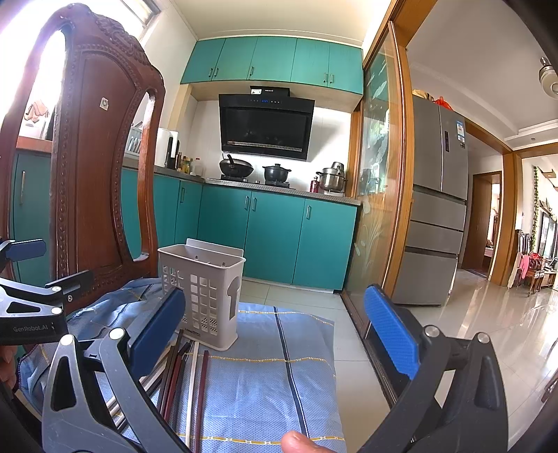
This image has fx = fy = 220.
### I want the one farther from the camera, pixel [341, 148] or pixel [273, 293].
Pixel [341, 148].

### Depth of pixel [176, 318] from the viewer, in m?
0.09 m.

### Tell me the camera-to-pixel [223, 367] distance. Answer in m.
0.27 m.

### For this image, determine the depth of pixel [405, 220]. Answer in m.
1.07 m.

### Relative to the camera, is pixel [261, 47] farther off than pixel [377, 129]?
Yes.

